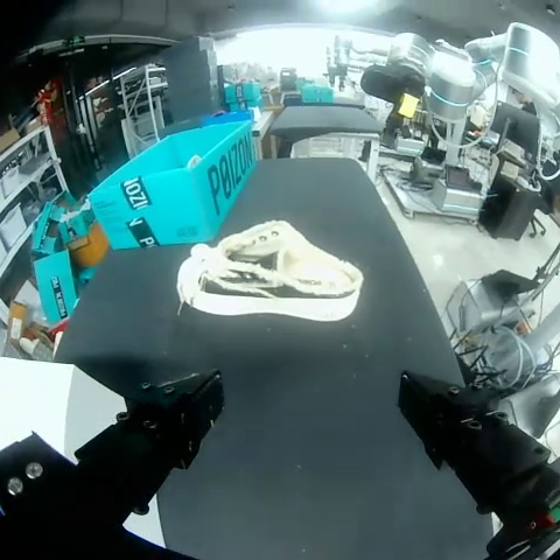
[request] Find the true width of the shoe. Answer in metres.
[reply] 0.118 meters
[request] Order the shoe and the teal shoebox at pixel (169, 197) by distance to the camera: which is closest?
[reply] The shoe
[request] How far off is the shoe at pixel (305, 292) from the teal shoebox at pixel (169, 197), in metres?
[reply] 0.287 meters
